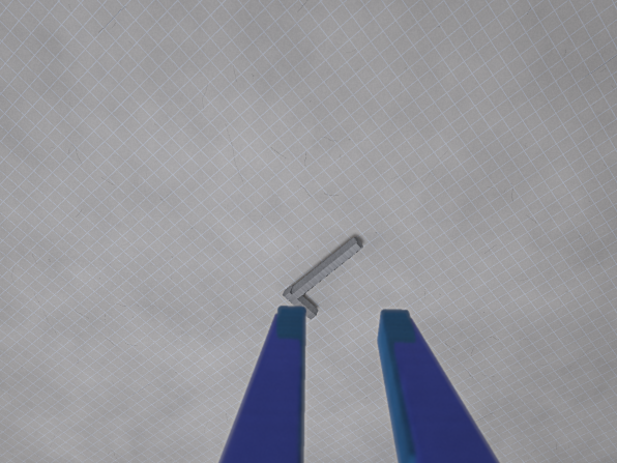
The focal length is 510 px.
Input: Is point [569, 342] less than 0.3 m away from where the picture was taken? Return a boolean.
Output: false
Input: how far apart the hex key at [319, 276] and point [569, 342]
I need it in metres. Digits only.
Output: 0.187
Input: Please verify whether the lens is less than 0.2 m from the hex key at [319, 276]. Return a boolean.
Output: false
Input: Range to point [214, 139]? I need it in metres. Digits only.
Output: 0.298
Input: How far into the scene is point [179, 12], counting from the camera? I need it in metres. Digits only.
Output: 0.267
